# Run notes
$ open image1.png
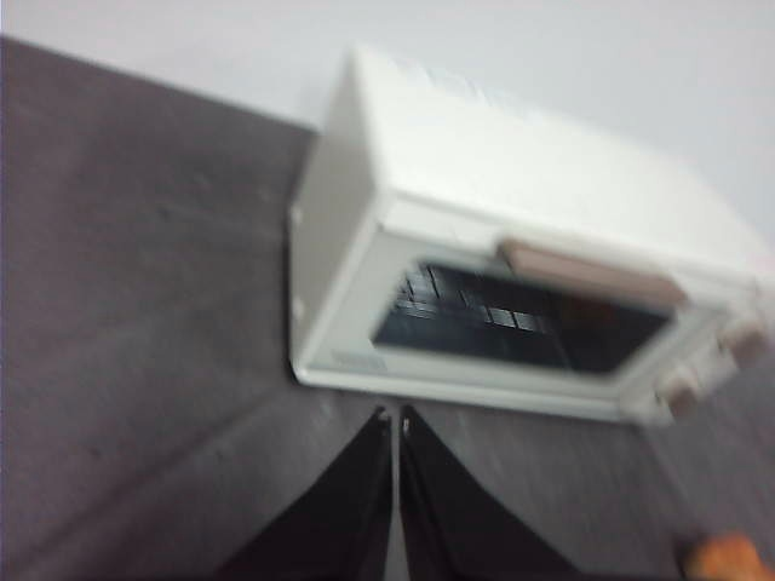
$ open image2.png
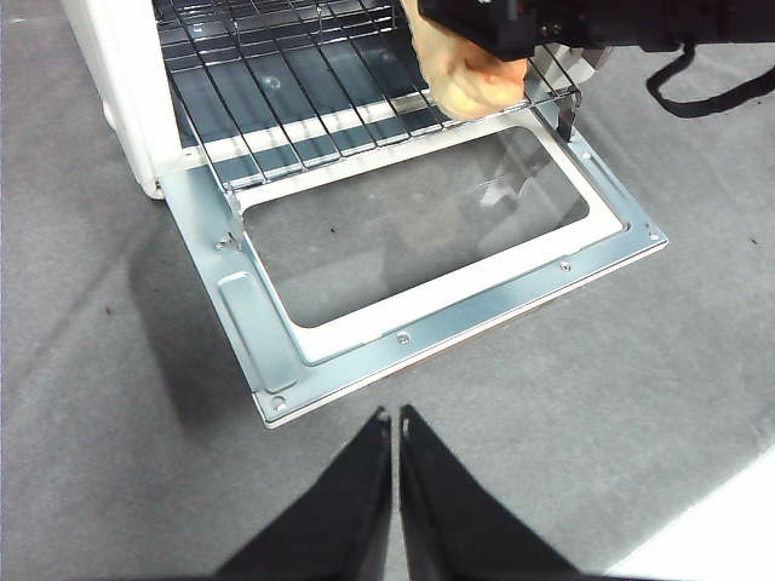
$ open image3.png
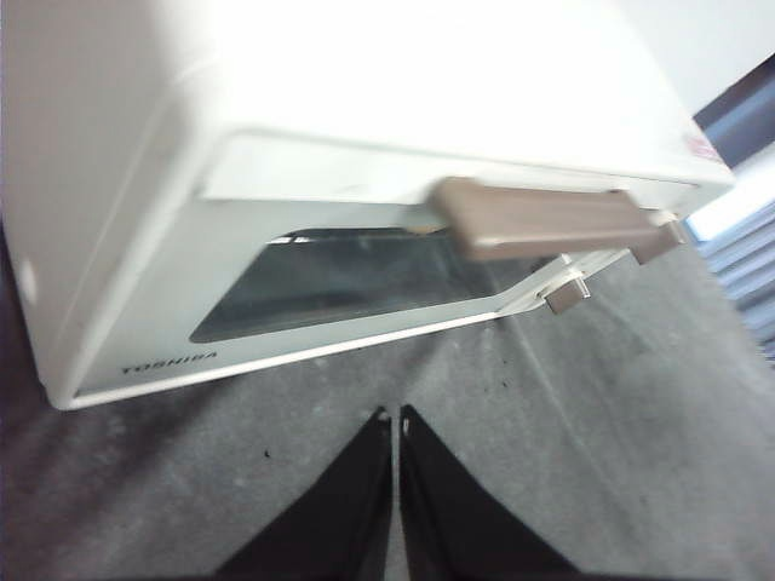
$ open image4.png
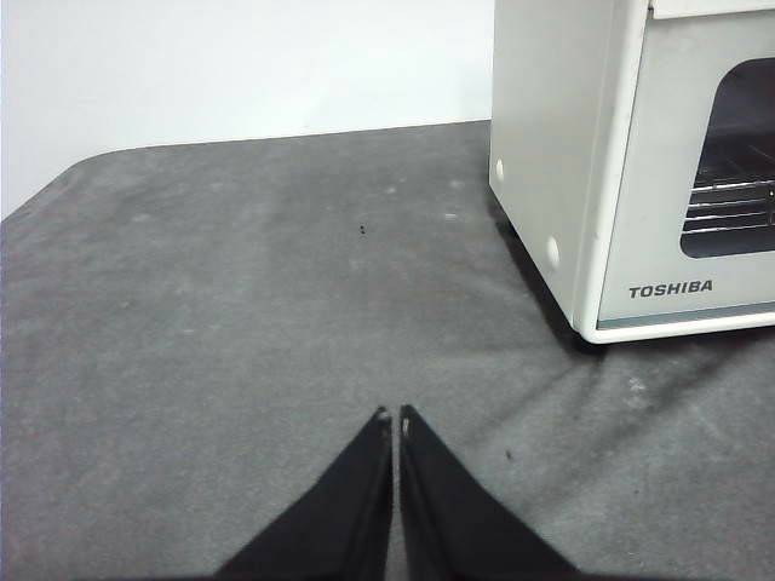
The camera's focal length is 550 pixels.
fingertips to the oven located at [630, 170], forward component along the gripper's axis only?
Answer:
11.6 cm
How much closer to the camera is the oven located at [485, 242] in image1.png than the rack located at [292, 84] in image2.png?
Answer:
8.4 cm
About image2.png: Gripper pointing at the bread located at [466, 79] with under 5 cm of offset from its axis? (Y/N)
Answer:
N
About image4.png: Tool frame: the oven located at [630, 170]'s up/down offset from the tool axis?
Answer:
up by 3.9 cm
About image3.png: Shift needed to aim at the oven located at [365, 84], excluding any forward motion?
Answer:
left by 0.8 cm / up by 7.2 cm
